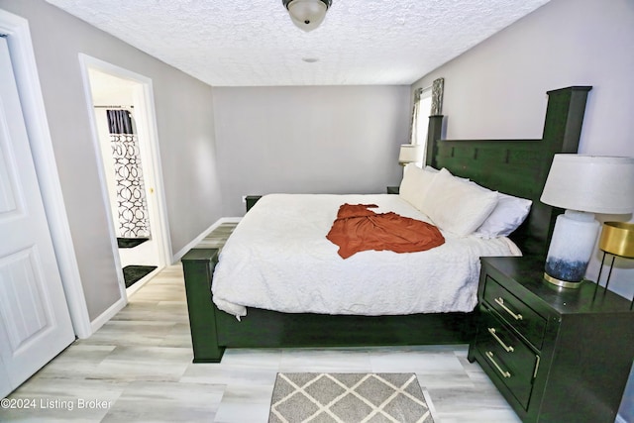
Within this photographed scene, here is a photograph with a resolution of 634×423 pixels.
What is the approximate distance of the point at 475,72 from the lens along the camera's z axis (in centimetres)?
273

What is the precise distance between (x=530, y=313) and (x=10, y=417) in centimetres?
284

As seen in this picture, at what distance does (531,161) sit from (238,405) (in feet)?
8.01

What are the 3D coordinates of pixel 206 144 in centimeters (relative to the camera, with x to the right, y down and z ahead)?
(-179, -109, 461)

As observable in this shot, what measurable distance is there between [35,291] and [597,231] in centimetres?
329

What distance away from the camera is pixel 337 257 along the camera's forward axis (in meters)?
1.84

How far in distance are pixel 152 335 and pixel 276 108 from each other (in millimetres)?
3829

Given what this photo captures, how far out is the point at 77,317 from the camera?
7.07 ft

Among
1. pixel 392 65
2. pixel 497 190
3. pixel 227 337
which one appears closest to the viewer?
pixel 227 337

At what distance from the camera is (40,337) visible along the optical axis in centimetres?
190

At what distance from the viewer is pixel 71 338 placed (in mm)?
2131

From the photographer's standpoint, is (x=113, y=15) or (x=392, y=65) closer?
(x=113, y=15)

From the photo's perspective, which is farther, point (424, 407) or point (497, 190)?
point (497, 190)

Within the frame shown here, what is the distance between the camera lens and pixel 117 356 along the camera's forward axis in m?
2.02

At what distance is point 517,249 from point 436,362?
0.96 m

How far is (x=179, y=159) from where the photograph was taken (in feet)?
12.2

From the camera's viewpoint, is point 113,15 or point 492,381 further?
point 113,15

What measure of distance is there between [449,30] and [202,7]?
1900 millimetres

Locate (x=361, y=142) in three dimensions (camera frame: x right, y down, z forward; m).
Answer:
(0.77, -1.21, 4.93)

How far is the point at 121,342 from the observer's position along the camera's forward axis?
7.08 feet

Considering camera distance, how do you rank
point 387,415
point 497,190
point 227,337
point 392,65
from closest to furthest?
point 387,415 < point 227,337 < point 497,190 < point 392,65

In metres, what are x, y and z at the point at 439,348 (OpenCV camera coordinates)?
(0.90, 1.01, 2.08)

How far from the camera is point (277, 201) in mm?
3305
